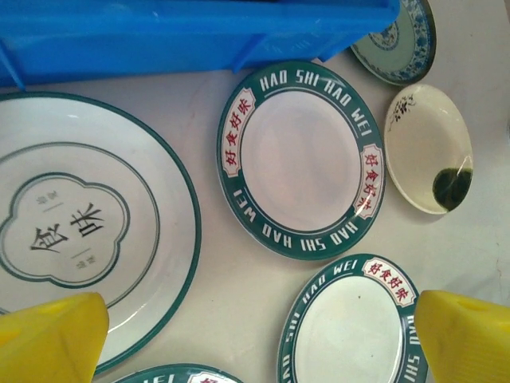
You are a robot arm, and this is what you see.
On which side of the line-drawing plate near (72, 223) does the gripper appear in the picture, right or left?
Right
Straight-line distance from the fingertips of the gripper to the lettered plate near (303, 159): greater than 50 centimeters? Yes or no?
No
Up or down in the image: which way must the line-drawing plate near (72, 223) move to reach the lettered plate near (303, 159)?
Up
